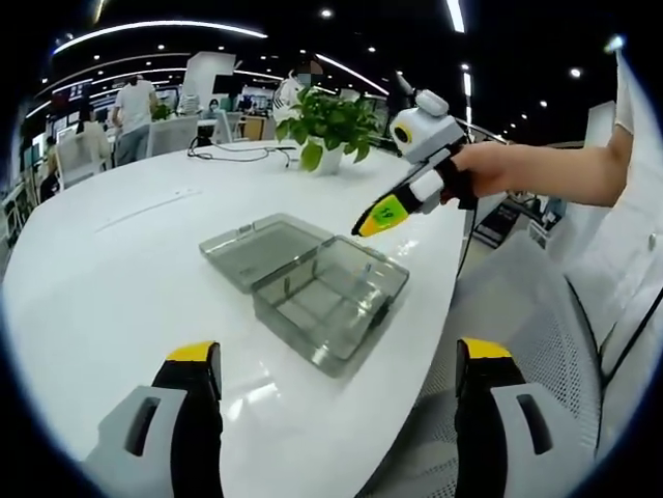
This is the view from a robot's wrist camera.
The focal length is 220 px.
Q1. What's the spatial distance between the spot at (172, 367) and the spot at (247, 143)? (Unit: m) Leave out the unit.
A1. 1.23

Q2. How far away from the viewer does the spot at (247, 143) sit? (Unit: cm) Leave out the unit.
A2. 104

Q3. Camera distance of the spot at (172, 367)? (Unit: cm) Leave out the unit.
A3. 6

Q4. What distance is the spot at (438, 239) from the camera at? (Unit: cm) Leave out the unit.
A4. 50

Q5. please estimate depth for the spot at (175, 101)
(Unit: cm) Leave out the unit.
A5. 222

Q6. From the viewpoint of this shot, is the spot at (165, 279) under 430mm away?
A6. Yes

